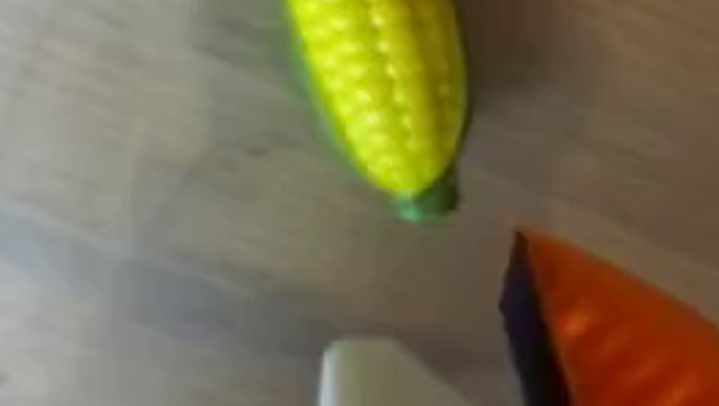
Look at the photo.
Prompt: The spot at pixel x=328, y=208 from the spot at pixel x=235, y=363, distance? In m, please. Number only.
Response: 0.049

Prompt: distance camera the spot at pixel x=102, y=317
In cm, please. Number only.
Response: 25.0

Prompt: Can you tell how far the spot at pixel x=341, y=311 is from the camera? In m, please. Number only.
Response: 0.266

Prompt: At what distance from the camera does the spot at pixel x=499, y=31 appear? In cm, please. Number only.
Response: 25.7

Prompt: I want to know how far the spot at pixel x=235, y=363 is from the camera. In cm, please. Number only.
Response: 26.2

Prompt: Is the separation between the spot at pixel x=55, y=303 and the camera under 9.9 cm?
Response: No.

